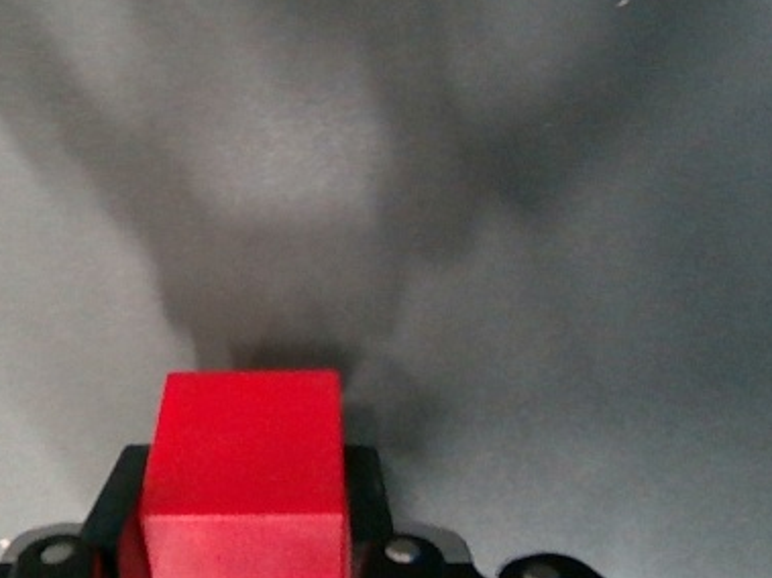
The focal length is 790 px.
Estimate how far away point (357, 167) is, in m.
0.148
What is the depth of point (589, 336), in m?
0.169
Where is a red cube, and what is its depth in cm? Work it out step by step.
Position in the image: (249, 497)
Edge pixels: (141, 500), (347, 500)
Span in pixels = 347 − 141 = 206 px
Physical span ≈ 3.4 cm
Distance = focal length × physical span / span in pixels = 790 × 3.4 / 206 = 13.0 cm
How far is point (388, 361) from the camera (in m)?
0.175
